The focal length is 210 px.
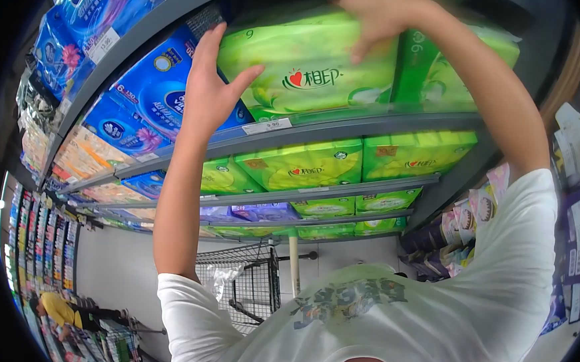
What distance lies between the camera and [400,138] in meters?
0.418

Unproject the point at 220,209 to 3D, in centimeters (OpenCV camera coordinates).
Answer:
(-33.0, 13.6, 93.2)

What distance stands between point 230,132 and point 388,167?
1.372 feet

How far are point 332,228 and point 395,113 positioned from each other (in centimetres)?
95.4

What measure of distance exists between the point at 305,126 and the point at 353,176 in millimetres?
271

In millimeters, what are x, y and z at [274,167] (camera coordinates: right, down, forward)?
(-41, -37, 550)

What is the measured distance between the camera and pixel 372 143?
1.429 ft

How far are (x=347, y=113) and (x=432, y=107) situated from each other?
0.605 feet

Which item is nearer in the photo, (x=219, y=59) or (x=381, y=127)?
(x=219, y=59)

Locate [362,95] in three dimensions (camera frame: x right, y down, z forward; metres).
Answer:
(0.120, -0.146, 0.310)

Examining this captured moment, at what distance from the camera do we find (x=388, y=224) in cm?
111.0

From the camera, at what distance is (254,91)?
0.311 m

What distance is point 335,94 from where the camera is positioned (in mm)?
312

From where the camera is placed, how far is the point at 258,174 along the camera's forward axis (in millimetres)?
593

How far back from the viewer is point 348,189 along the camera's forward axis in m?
0.698

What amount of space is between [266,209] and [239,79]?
69.9cm

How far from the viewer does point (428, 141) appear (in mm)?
396

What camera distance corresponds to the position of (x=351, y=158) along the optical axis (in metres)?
0.494

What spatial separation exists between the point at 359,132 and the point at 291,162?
7.46 inches
